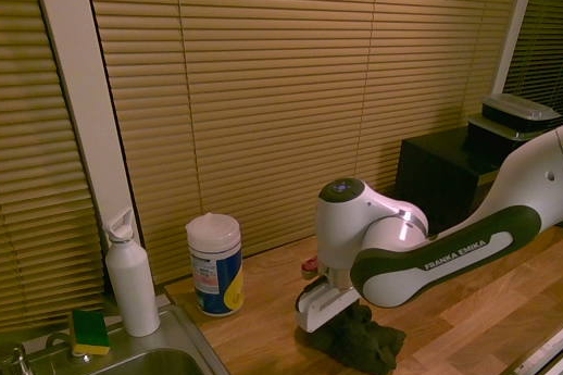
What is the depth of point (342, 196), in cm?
63.2
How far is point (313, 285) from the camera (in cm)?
72.1
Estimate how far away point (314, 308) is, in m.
0.730
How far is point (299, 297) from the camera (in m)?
0.713
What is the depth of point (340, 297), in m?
0.771
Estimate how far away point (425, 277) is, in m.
0.573
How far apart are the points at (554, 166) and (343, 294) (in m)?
0.400
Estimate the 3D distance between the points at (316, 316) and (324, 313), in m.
0.018
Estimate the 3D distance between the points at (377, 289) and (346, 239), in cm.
10.9
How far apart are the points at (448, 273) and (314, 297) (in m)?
0.245
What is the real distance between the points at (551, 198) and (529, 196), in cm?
2.6
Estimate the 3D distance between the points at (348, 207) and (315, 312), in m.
0.209
